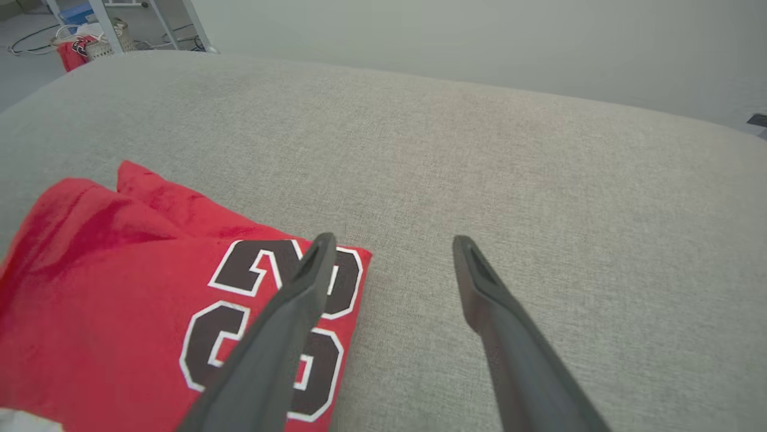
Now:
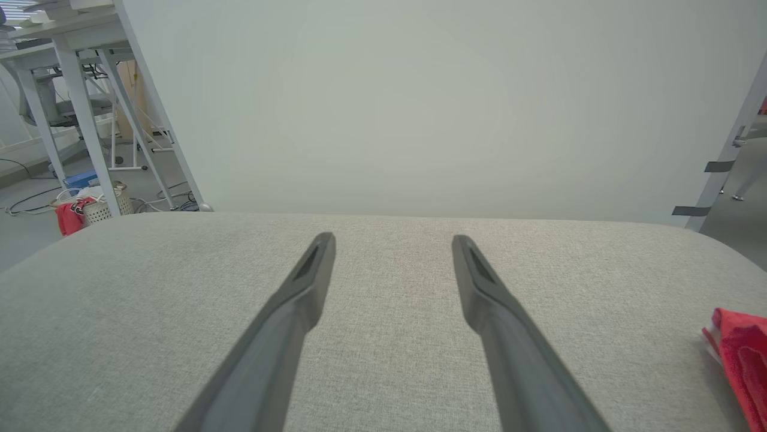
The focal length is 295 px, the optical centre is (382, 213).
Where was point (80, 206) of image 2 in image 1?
[82, 46]
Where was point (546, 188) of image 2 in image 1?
[614, 66]
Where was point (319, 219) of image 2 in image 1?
[339, 70]
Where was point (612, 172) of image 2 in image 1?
[700, 57]
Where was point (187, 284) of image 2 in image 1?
[196, 129]
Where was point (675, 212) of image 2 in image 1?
[751, 120]
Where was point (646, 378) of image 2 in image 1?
[679, 280]
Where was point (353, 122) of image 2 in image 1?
out of view
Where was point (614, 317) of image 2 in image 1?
[662, 216]
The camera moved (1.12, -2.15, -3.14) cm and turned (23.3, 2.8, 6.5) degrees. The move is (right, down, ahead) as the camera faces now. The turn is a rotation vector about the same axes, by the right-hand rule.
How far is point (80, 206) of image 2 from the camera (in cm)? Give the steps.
Match in image 1: (82, 46)
Lens distortion: too large to triangulate
Estimated depth ≈ 121.2 cm
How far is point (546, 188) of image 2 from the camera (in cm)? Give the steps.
Match in image 1: (614, 66)
Lens distortion: too large to triangulate
Estimated depth ≈ 58.1 cm
